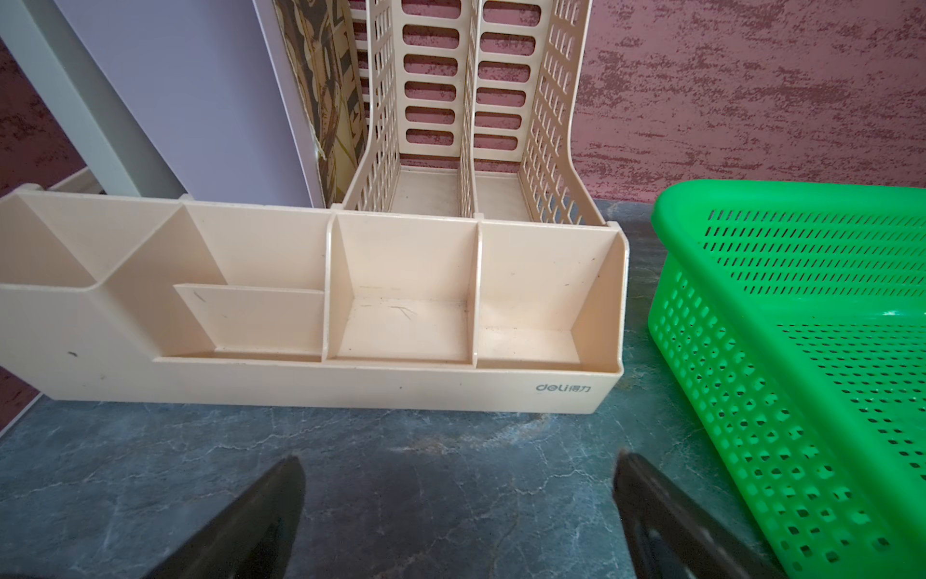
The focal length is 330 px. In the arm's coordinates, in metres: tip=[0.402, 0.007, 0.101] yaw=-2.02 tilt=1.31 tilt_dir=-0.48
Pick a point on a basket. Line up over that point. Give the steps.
Basket: at (789, 310)
Spot straight below the gripper: (443, 550)
Offset right in the image ≈ 0.298 m
Offset up in the image ≈ 0.159 m
Image right, in the arm's axes = (cos(yaw), sin(yaw)) = (cos(-2.02), sin(-2.02)) = (-0.434, -0.901)
Image up, in the arm's axes = (-sin(yaw), cos(yaw)) = (0.901, -0.434)
Move = offset right × image right + offset up × image up = 0.298 × (-0.434, -0.901) + 0.159 × (0.901, -0.434) = (0.014, -0.338) m
Goal = tip + move = (0.402, 0.007) + (0.014, -0.338) = (0.416, -0.331) m
Distance to move = √(0.014² + (-0.338)²) = 0.338 m
Lined up before moving (within 0.02 m)? 0.338 ≥ 0.02, so no
